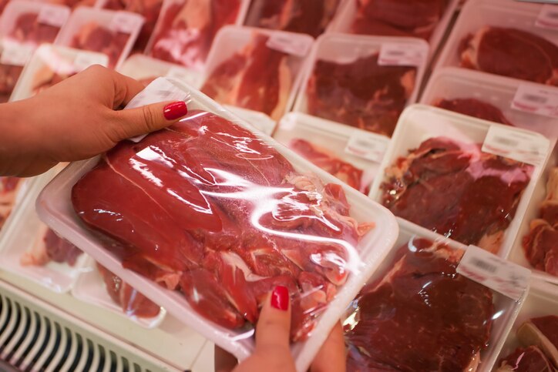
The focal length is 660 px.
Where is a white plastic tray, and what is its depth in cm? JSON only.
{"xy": [455, 129], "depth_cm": 61.6}
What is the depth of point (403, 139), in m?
0.63
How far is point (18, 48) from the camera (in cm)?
86.6
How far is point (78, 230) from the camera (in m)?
0.47
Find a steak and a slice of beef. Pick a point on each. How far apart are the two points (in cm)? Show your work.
Steak: at (222, 221), depth: about 45.9 cm
Slice of beef: at (474, 109), depth: about 63.7 cm
Offset across the image: about 24.9 cm
Depth offset = 63.7 - 45.9 = 17.8 cm
Total distance = sqrt(offset across the image^2 + depth offset^2) = sqrt(24.9^2 + 17.8^2) = 30.6 cm
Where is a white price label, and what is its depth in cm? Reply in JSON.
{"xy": [494, 273], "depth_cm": 50.3}
